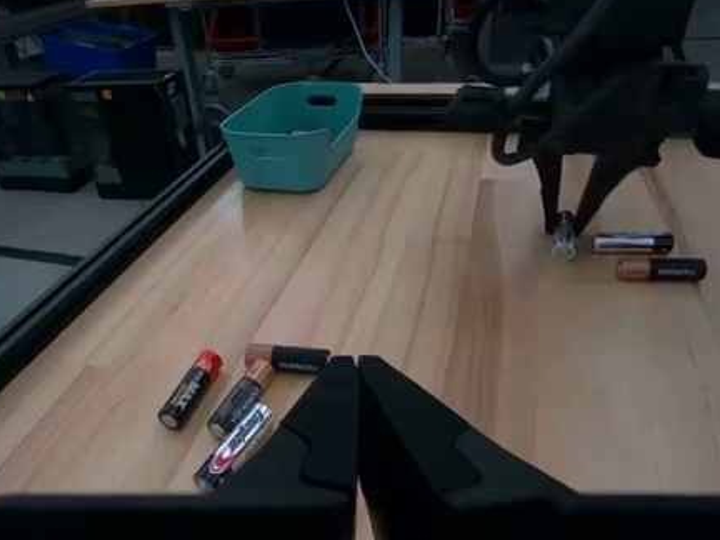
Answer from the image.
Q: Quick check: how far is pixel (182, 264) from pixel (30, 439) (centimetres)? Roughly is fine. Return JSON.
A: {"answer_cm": 17}
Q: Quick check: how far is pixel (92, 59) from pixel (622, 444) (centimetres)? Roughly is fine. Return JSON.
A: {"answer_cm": 336}
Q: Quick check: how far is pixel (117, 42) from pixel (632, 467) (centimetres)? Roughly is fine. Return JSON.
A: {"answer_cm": 346}
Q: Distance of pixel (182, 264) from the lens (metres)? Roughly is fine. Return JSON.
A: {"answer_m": 0.40}
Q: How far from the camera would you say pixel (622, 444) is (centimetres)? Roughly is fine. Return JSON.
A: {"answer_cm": 26}
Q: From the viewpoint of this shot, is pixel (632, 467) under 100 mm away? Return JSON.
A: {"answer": false}
